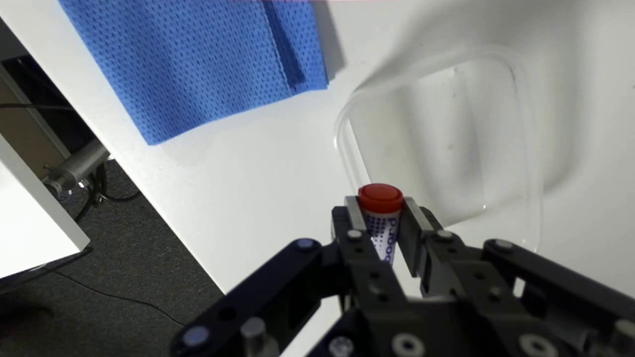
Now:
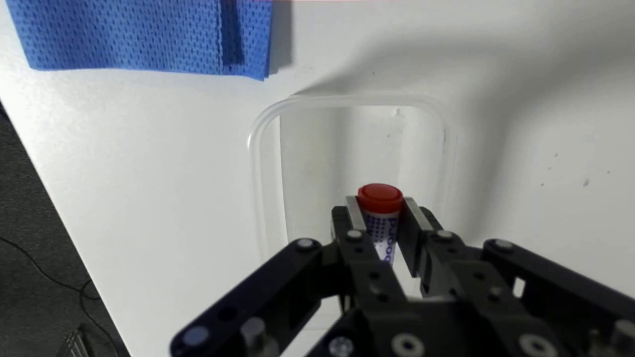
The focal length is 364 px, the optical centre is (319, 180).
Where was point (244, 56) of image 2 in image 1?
[304, 74]
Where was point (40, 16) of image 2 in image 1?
[146, 103]
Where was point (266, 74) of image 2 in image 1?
[327, 82]
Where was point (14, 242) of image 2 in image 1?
[146, 301]
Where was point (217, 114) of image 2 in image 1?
[295, 132]
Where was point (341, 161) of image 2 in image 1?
[415, 135]
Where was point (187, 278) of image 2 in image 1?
hidden
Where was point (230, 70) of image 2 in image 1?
[295, 90]
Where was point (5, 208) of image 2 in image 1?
[130, 275]
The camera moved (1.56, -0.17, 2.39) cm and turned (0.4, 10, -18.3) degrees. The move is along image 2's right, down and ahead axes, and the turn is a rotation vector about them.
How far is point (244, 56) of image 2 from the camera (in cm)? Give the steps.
In image 1: (304, 74)
Lens distortion: small
With the camera's turn undone = (304, 74) rotated by (-0.4, -10, 18.3) degrees = (275, 66)
Disparity in x = 275 - 244 = 31 px
Pixels from centre = 275 - 319 = -44 px
Depth = (focal length · move right - pixels from centre · move ahead) / disparity = (364 · 1.56 - (-44) · 2.39) / 31 = (567.84 - (-105.16)) / 31 = 673 / 31 = 21.7 cm
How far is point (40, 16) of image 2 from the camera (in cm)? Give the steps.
In image 1: (146, 103)
Lens distortion: small
With the camera's turn undone = (146, 103) rotated by (-0.4, -10, 18.3) degrees = (99, 32)
Disparity in x = 99 - 40 = 59 px
Pixels from centre = 99 - 319 = -220 px
Depth = (focal length · move right - pixels from centre · move ahead) / disparity = (364 · 1.56 - (-220) · 2.39) / 59 = (567.84 - (-525.8)) / 59 = 1093.64 / 59 = 18.5 cm
